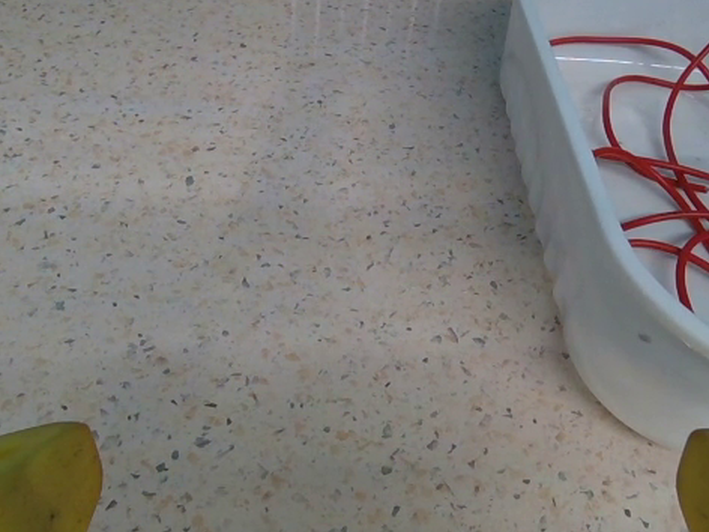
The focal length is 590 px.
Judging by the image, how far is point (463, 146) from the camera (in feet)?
0.869

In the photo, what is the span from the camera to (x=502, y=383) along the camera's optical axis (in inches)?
7.42

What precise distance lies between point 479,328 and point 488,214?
0.057 meters

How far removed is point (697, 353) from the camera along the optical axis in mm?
129

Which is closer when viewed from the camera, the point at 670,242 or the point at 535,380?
the point at 535,380

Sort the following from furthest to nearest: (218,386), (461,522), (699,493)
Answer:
(218,386) > (461,522) > (699,493)

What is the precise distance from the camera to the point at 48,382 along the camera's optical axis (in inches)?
6.99

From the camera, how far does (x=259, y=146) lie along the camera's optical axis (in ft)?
0.831

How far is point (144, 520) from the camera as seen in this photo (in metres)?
0.156

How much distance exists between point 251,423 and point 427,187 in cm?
12.2

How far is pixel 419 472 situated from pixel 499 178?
13.6cm

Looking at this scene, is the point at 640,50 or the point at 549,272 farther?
the point at 640,50

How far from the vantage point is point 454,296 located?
209mm

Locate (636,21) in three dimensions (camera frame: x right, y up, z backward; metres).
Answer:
(0.148, 0.128, -0.295)

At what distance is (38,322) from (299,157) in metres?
0.117

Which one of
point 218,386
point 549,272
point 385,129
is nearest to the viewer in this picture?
point 218,386

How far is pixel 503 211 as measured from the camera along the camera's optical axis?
0.785 ft

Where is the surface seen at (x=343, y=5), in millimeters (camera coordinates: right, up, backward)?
(-6, 154, -339)

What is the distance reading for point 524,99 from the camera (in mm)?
225

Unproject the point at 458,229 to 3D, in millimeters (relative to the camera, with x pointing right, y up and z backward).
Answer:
(42, 15, -231)

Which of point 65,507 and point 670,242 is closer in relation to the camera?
point 65,507

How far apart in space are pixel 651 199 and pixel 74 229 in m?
0.233

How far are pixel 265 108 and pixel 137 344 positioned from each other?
0.427 feet
